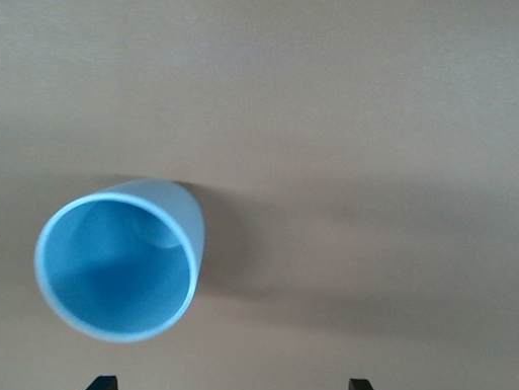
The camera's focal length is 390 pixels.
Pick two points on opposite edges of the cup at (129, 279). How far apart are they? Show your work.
Real size ≈ 8.0 cm
Edge pixels: (100, 191), (149, 337)
Size in pixels = sqrt((149 - 100)^2 + (337 - 191)^2) = 154 px
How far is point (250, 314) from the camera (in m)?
0.318
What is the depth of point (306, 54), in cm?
25.5
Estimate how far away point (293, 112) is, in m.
0.267
